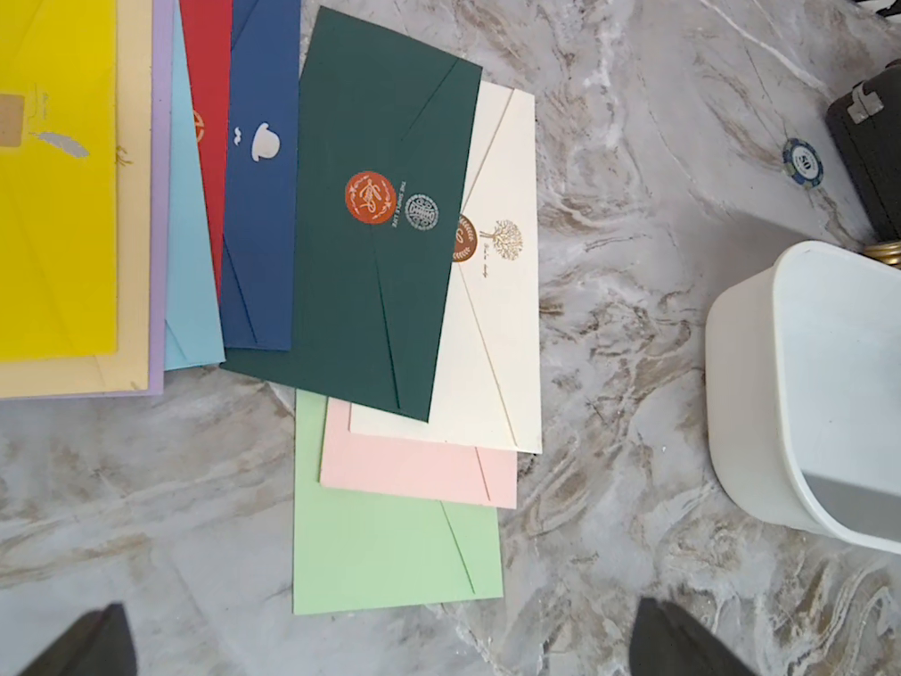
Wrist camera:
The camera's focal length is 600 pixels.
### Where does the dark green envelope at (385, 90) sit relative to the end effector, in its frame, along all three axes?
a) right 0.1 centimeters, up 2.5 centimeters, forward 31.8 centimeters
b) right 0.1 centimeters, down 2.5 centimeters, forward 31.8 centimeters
a)

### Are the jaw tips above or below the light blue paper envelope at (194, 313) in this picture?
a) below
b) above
a)

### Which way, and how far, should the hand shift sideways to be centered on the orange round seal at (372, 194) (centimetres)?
left 0.6 centimeters

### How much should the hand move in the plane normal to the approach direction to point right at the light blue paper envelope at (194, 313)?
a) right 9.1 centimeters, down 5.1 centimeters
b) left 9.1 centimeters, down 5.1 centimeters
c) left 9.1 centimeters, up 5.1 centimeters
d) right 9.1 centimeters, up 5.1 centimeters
b)

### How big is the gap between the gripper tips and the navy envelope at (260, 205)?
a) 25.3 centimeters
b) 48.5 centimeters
a)

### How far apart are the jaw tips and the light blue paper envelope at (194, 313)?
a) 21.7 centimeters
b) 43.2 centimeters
a)

